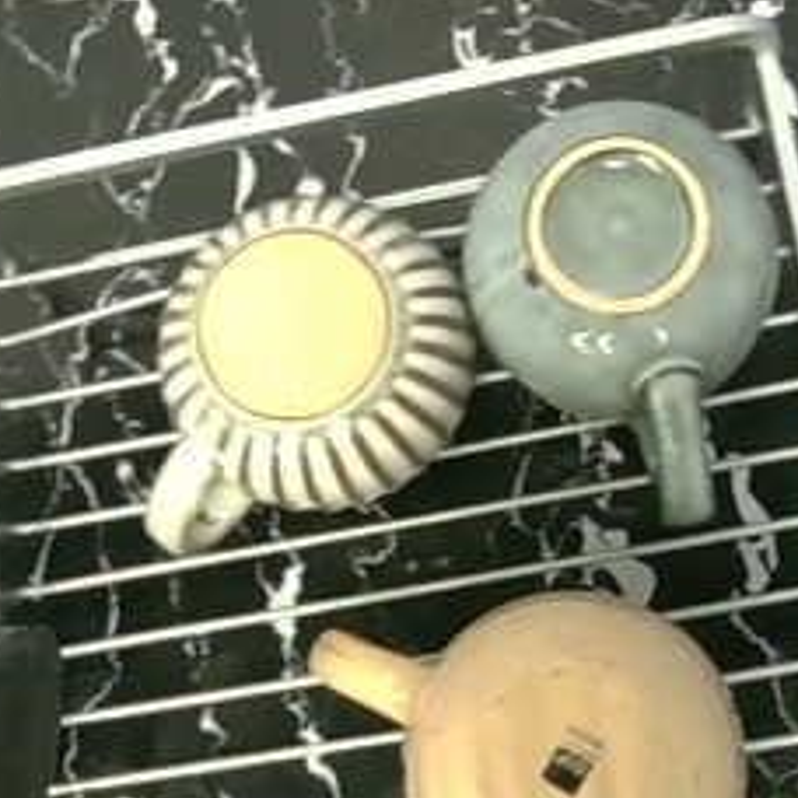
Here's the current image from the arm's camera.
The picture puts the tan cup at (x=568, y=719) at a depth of 37.4 cm.
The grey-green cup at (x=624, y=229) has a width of 9.0 cm.
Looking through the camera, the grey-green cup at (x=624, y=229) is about 39.7 cm away.
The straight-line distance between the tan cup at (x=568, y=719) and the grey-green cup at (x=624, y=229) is 14.1 cm.
